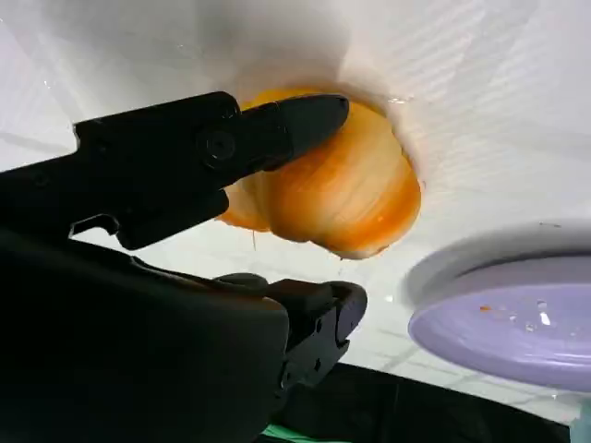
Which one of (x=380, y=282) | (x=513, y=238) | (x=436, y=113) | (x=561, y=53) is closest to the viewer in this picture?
(x=561, y=53)

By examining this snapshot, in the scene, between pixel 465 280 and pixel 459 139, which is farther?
pixel 465 280

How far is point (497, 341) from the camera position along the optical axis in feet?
0.911

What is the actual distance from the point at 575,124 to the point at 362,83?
0.234ft

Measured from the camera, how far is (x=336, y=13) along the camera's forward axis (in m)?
0.107

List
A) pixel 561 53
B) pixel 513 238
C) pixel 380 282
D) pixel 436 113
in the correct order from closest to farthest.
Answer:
pixel 561 53 → pixel 436 113 → pixel 513 238 → pixel 380 282

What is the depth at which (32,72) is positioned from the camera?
15.8 cm

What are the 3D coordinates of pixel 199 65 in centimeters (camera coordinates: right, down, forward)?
(-3.6, -6.0, 13.4)

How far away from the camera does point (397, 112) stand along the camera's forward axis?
13.1cm

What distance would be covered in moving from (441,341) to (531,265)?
0.129 meters

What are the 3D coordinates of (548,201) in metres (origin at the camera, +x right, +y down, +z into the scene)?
(0.106, -0.010, 0.151)

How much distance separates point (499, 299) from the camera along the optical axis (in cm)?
22.4

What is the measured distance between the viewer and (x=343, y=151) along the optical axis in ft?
0.373

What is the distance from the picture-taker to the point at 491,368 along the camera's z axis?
296 millimetres

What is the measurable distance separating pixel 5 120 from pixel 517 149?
9.74 inches

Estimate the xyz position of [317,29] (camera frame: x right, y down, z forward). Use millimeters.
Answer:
(7, -61, 112)

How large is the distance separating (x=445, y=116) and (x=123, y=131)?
0.350ft

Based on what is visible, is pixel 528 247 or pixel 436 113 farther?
pixel 528 247

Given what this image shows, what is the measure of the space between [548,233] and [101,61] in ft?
0.686

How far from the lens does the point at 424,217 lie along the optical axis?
0.179m

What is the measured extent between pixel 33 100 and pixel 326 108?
156 mm

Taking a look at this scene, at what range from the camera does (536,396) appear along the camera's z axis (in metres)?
0.416

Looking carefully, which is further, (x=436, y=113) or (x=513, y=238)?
(x=513, y=238)
